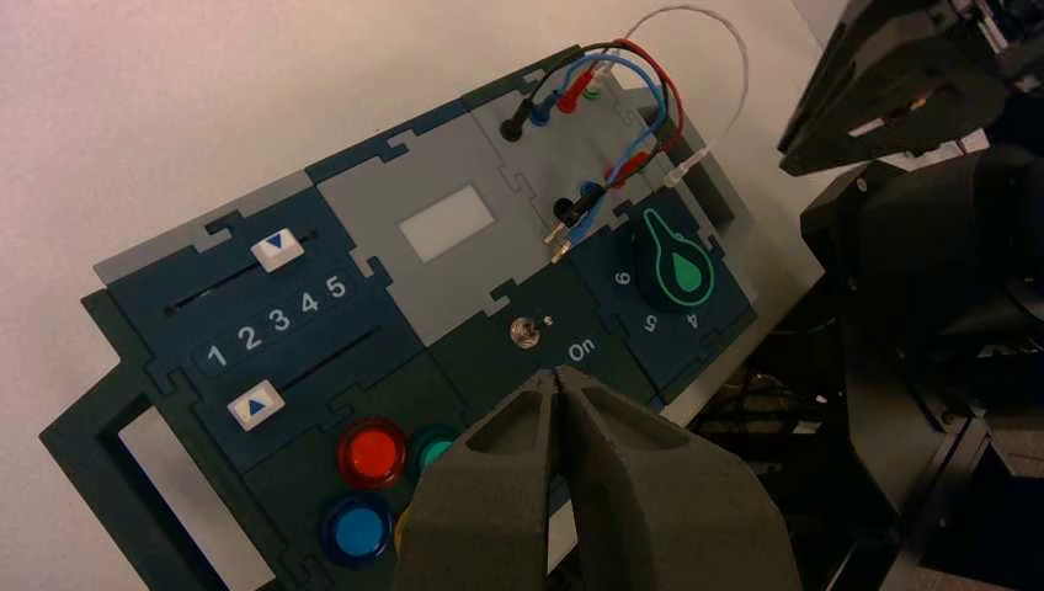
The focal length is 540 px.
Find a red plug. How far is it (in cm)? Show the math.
Pixel: (566, 104)
Edges: (562, 111), (590, 69)
Apparent size = sqrt((590 - 562)^2 + (111 - 69)^2) = 50 px
Real size ≈ 2.9 cm
Distance from the camera = focal length * real size / apparent size = 540 * 2.9 / 50 = 31.3 cm
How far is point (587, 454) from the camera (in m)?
0.107
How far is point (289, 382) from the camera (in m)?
0.241
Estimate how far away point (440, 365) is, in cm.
26.9
